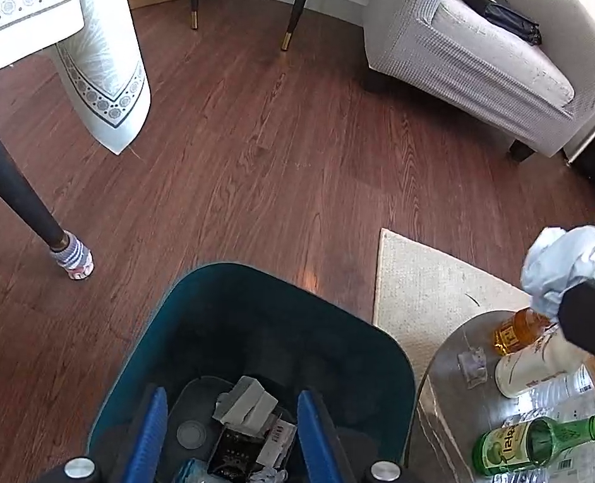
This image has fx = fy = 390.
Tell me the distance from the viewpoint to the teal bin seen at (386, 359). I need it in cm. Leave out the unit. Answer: 32.5
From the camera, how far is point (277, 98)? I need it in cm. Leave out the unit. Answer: 95.0
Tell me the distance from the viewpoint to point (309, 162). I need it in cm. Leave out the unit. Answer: 83.7
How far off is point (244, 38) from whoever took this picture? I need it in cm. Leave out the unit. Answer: 111.4
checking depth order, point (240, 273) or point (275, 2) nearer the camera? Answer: point (240, 273)
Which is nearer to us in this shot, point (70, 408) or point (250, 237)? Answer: point (70, 408)
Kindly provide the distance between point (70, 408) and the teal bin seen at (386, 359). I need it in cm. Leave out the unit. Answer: 43.0
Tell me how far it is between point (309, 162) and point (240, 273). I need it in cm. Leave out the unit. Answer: 55.9
